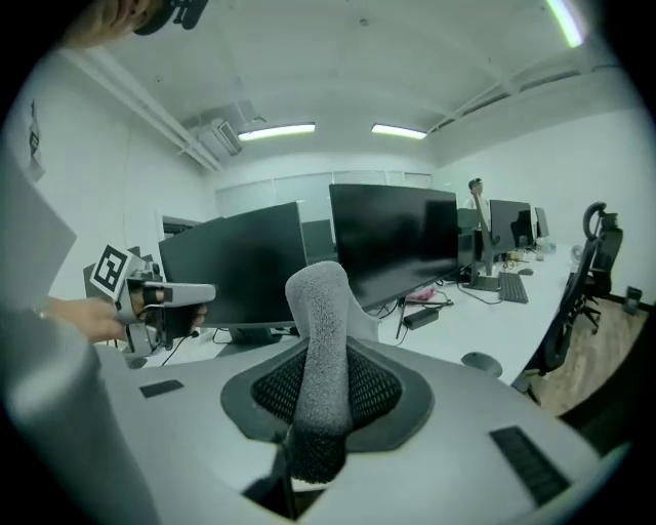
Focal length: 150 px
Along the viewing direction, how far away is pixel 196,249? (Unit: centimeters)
38.2 cm.
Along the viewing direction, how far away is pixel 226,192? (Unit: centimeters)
256.1 cm.
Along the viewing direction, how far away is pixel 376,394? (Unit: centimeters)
6.9 cm.
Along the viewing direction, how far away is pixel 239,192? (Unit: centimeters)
261.3 cm.
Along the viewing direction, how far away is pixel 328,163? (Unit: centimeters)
283.8 cm.
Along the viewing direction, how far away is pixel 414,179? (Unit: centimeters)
331.2 cm.
